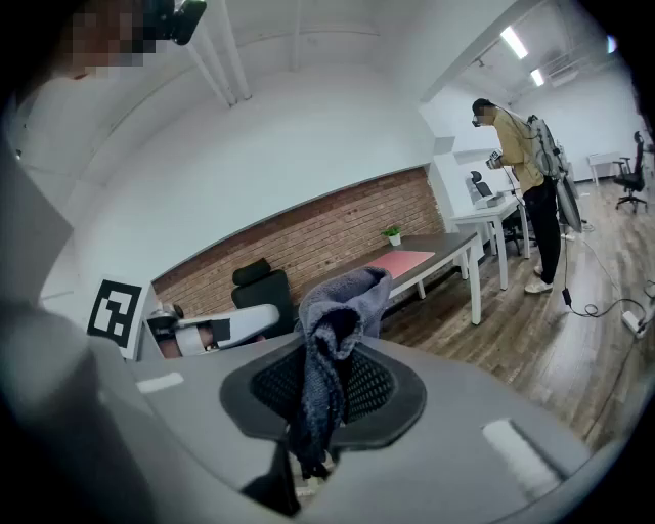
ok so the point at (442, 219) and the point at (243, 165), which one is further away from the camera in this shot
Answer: the point at (442, 219)
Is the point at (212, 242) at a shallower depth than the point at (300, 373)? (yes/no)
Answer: no
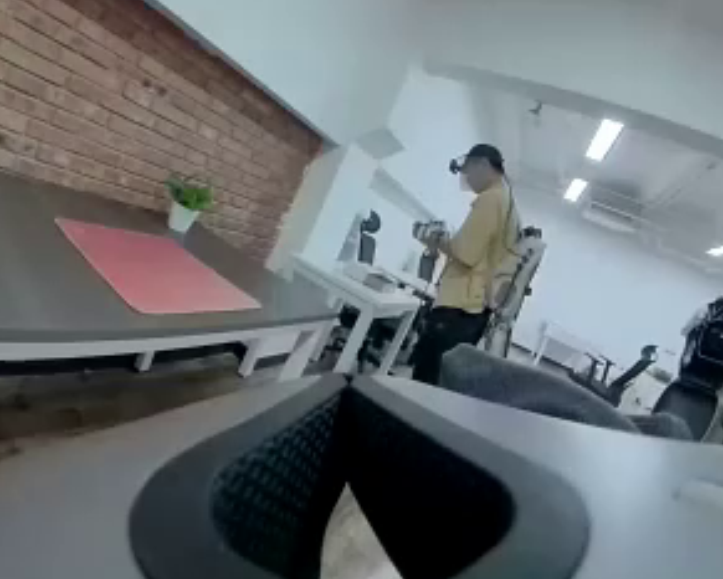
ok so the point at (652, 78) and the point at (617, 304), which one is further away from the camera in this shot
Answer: the point at (617, 304)
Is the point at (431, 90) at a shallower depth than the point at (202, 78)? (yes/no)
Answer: no
